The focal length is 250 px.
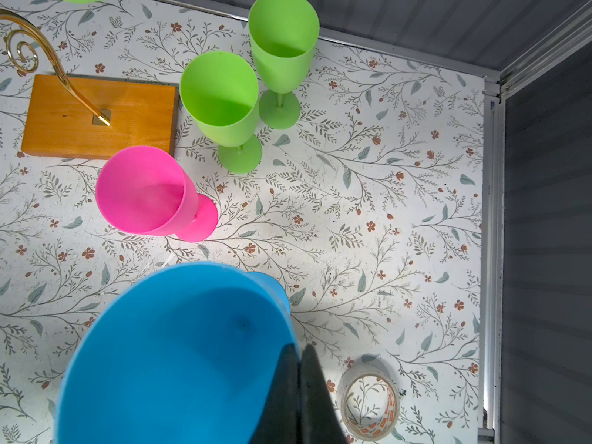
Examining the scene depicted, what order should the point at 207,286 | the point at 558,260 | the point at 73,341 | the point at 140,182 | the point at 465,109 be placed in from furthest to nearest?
the point at 465,109
the point at 558,260
the point at 73,341
the point at 140,182
the point at 207,286

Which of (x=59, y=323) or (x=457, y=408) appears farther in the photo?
(x=457, y=408)

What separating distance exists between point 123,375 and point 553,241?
1.914 feet

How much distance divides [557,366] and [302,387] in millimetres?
528

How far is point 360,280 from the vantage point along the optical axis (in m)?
0.420

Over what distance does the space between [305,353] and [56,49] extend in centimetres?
62.1

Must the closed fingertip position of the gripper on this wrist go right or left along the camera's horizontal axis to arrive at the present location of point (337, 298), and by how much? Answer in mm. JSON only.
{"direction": "right", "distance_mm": 68}

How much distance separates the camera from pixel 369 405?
0.395 m

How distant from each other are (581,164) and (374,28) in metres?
0.414

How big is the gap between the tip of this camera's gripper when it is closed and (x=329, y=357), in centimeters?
34.4

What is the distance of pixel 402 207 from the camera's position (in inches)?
17.46

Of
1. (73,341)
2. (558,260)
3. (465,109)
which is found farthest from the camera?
(465,109)

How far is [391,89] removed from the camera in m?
0.472

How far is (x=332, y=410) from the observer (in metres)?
0.065

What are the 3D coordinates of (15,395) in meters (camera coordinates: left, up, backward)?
(0.389, -0.226, -0.355)

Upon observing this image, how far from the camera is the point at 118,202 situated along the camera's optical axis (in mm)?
267

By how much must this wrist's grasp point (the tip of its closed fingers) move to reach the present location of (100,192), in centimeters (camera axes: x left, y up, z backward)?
(19.2, 7.6, -15.1)

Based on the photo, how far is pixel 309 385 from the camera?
0.072 metres

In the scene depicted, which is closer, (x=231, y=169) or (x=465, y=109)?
(x=231, y=169)

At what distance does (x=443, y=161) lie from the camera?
1.516 ft

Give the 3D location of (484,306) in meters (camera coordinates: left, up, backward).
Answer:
(-0.339, -0.142, -0.444)

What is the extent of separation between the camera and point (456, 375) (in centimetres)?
41.3

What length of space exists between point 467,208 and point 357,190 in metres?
0.210

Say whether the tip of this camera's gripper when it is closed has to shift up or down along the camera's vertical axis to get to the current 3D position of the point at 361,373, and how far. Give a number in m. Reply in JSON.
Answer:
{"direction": "down", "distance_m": 0.166}

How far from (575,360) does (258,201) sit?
51.9 centimetres

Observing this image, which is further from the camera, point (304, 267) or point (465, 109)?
point (465, 109)

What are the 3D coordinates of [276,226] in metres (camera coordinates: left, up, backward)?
(0.034, -0.008, -0.419)
